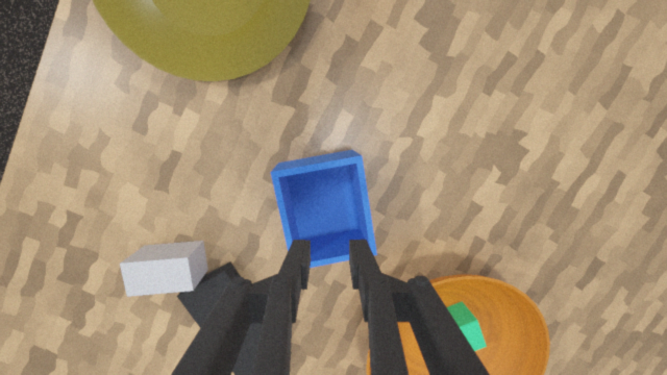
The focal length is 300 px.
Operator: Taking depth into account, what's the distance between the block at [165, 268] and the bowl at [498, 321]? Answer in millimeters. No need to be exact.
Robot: 362 millimetres
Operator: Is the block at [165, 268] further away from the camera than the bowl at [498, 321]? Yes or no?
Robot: No
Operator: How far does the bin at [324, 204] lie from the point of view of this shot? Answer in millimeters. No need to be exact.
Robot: 318 millimetres
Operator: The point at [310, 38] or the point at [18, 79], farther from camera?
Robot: The point at [18, 79]
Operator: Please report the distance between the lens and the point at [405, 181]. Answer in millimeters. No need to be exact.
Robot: 322 millimetres
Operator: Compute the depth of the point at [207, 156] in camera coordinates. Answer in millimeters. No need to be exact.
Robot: 303 millimetres
